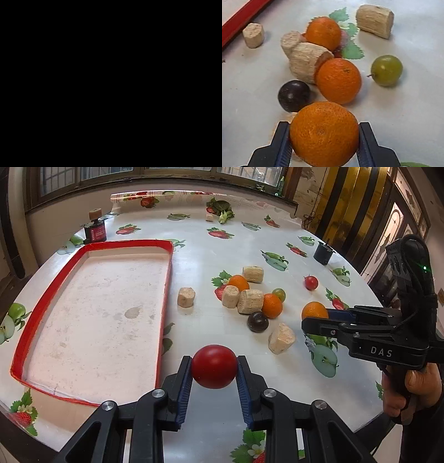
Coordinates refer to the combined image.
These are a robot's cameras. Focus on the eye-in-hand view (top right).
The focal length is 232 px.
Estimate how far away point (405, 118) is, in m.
0.174
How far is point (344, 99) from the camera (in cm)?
17.7
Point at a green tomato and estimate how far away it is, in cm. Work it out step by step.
Pixel: (386, 70)
Edge pixels: (379, 85), (393, 56)
Size in pixels = √((393 - 379)² + (85 - 56)²) = 32 px
Physical size ≈ 2.7 cm
Distance from the camera = focal length · physical size / size in pixels = 232 · 2.7 / 32 = 19.6 cm
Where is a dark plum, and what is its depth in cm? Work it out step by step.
Pixel: (293, 95)
Edge pixels: (280, 104), (309, 86)
Size in pixels = √((309 - 280)² + (104 - 86)²) = 34 px
Physical size ≈ 2.8 cm
Distance from the camera = focal length · physical size / size in pixels = 232 · 2.8 / 34 = 19.1 cm
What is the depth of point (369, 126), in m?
0.111
